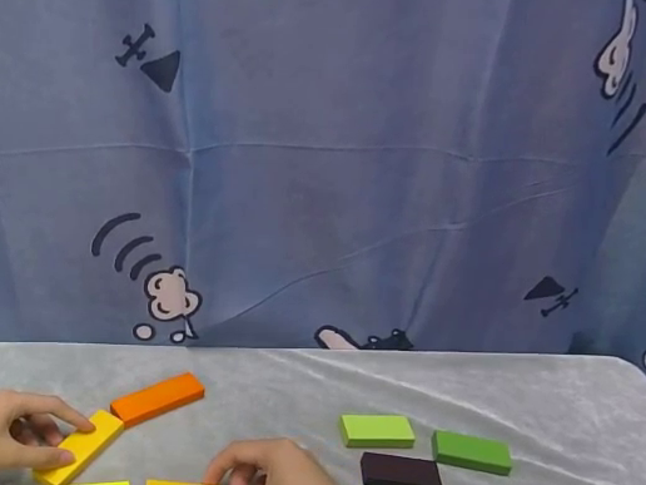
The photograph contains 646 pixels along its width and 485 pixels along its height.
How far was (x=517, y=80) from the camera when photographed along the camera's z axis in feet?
1.80

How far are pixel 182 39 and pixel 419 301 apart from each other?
14.49 inches

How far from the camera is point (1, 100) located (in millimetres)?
462

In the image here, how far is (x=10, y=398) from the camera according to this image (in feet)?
1.40

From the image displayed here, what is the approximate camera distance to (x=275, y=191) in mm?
574

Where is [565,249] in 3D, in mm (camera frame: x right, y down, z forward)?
(224, 11, 670)

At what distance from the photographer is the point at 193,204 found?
533mm

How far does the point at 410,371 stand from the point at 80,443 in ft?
1.14

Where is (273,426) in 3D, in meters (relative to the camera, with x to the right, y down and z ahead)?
(-0.043, 0.189, 0.553)

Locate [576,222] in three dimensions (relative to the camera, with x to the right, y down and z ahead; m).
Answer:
(0.230, -0.017, 0.662)

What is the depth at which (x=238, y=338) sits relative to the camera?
2.072ft

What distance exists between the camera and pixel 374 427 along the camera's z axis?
561 mm

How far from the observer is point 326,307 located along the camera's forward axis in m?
0.64

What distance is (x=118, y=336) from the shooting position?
1.978 ft

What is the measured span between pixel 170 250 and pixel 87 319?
12.2 centimetres

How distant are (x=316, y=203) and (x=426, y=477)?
281 millimetres
